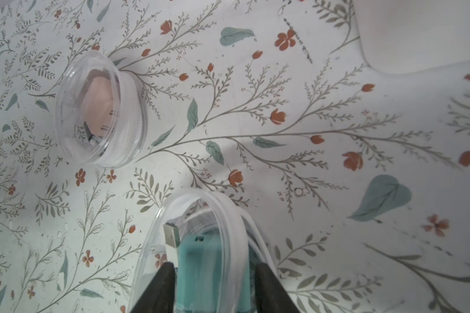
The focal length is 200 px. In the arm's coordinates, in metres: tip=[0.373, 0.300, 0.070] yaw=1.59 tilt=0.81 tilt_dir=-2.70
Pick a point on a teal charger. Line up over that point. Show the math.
Teal charger: pixel (206, 279)
Spot straight below the gripper: (223, 270)
Error right in the picture: about -0.010 m
Error up in the picture: about -0.005 m
Picture right, in the arm's axes = (cos(yaw), sin(yaw)) = (cos(1.59), sin(1.59)) = (-0.019, 1.000)
Picture up, in the arm's axes = (-sin(yaw), cos(yaw)) = (-1.000, -0.019)
Move = error right * picture right + error up * picture up = -0.010 * (-0.019, 1.000) + (-0.005) * (-1.000, -0.019) = (0.005, -0.010) m
Goal = tip + move = (0.373, 0.300) + (0.005, -0.010) = (0.378, 0.290) m
Length of the move = sqrt(0.005^2 + (-0.010)^2) = 0.011 m
Lined up before moving (within 0.02 m)? 0.011 < 0.02, so yes
